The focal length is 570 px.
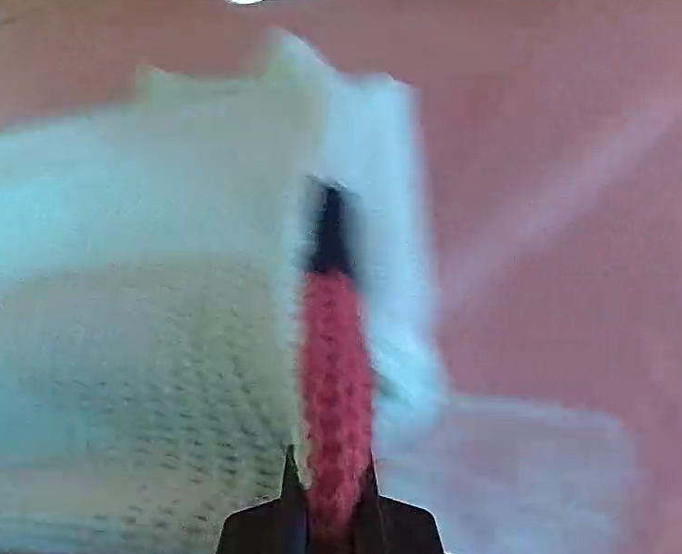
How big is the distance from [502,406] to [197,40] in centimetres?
31.2

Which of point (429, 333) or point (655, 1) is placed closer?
point (429, 333)

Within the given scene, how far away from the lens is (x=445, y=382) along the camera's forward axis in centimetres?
16.5

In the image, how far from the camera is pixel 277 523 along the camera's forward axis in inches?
3.41

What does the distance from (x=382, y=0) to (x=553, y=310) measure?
0.896ft

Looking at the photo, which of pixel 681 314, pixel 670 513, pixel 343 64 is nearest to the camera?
pixel 670 513

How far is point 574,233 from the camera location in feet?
0.640

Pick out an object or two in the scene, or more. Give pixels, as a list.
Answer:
- red knitted band (336, 385)

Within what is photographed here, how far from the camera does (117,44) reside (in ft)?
1.209

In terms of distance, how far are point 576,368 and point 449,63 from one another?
0.639ft

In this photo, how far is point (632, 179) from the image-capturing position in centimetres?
20.9

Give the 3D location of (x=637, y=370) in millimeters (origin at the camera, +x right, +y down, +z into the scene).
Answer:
(93, 28, 159)

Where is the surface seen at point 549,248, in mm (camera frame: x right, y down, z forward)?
(74, -11, 192)

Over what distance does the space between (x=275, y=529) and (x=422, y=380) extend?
87 millimetres

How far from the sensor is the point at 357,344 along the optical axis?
119 mm

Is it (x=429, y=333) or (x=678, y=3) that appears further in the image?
(x=678, y=3)

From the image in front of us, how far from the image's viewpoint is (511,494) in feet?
0.471

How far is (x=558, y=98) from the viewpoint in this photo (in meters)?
0.260
